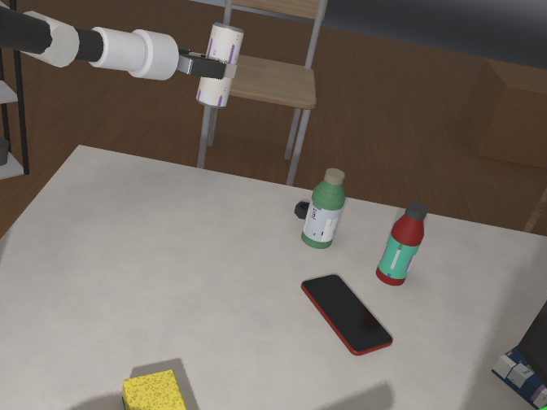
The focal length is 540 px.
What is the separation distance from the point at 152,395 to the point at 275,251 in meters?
0.35

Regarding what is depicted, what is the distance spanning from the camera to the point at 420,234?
81.4cm

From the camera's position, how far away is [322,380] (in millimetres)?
681

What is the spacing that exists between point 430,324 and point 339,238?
0.21 meters

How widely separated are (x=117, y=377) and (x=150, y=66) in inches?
16.60

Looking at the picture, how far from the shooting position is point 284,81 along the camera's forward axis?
7.225 feet

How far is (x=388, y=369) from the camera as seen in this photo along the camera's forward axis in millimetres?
717

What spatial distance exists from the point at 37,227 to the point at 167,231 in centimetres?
19.8

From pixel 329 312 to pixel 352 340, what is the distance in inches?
2.12

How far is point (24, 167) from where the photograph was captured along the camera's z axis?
2.11 metres

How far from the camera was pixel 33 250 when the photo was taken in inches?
30.44

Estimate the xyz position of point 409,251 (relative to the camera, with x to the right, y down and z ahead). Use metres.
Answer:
(0.203, 0.070, 0.824)

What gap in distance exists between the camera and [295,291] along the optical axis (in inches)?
31.78

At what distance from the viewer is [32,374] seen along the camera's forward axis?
1.987 feet

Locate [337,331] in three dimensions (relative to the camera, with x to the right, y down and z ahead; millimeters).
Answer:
(87, 173, 746)

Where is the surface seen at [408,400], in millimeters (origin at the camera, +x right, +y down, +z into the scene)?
(167, 243, 681)

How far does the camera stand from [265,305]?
771 millimetres
